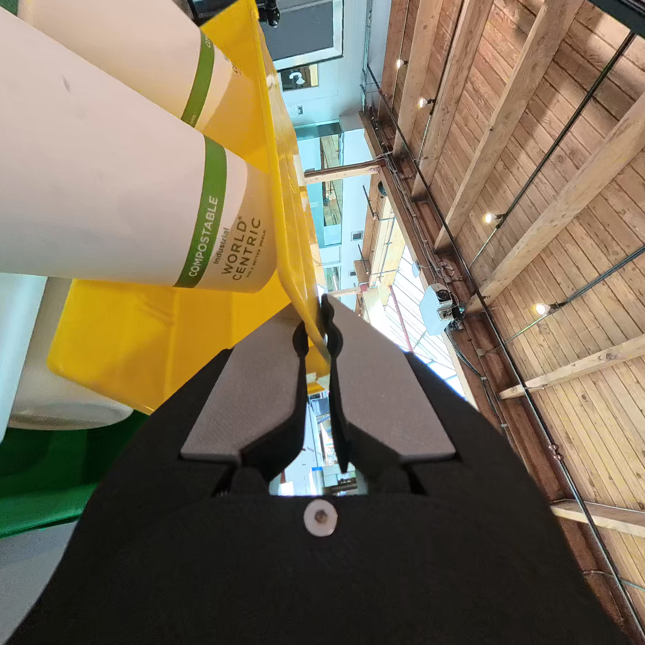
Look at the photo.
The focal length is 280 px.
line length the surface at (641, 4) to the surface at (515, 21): 180 cm
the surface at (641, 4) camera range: 159 cm
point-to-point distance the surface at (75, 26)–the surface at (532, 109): 402 cm
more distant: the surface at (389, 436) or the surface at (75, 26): the surface at (75, 26)
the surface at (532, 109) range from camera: 285 cm
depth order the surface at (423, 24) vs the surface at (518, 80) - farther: the surface at (423, 24)
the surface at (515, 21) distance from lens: 287 cm
